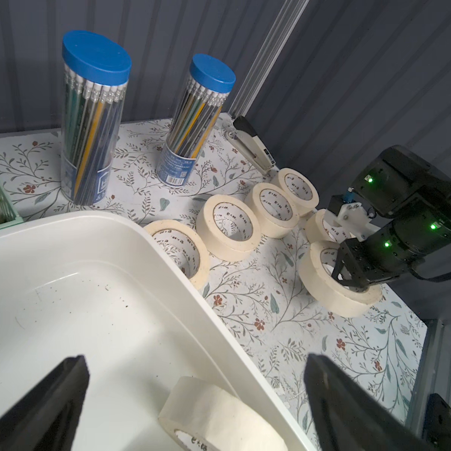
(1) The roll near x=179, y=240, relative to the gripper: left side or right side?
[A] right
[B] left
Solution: B
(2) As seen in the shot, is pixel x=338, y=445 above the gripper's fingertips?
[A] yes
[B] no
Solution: B
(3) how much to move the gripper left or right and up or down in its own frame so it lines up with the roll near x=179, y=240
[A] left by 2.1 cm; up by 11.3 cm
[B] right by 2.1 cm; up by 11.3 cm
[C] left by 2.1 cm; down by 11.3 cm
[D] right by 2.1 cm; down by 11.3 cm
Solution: C
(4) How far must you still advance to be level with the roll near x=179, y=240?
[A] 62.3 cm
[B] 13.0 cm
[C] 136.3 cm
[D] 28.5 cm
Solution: D
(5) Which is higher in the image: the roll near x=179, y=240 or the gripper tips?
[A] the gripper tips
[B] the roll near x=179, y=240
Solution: B
